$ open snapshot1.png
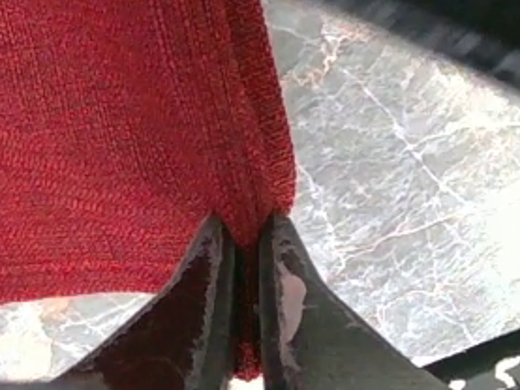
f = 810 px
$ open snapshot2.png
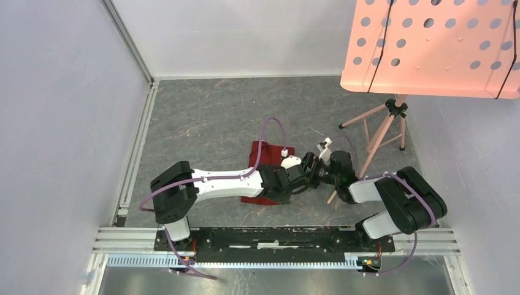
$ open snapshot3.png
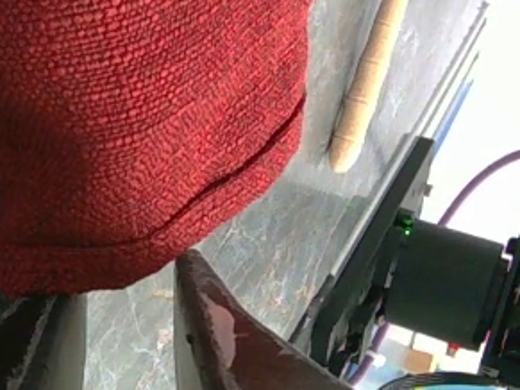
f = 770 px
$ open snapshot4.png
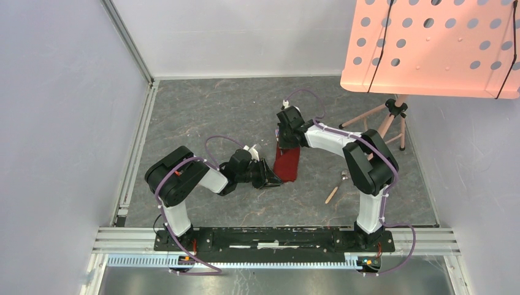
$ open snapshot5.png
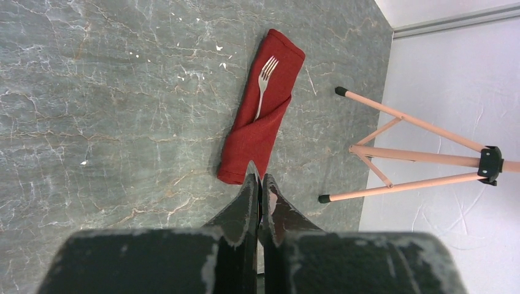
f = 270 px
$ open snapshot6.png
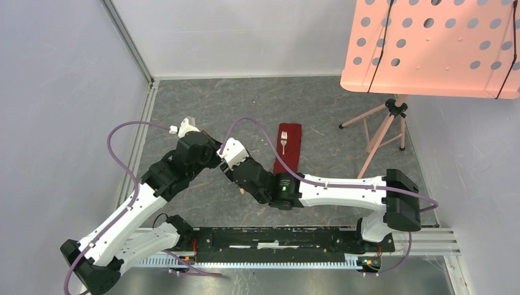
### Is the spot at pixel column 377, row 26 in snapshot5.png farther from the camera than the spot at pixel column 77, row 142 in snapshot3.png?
yes

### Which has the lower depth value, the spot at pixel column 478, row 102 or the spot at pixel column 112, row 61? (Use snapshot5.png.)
the spot at pixel column 112, row 61

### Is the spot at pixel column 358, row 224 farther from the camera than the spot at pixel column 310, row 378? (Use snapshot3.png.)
yes

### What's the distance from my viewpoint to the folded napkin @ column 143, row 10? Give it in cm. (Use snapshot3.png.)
9.9 centimetres

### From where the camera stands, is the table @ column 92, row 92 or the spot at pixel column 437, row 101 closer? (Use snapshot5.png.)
the table @ column 92, row 92

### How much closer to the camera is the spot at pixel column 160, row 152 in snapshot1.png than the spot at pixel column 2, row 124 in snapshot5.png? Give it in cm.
6.1 centimetres

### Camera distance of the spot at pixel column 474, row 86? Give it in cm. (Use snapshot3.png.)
72.5 centimetres

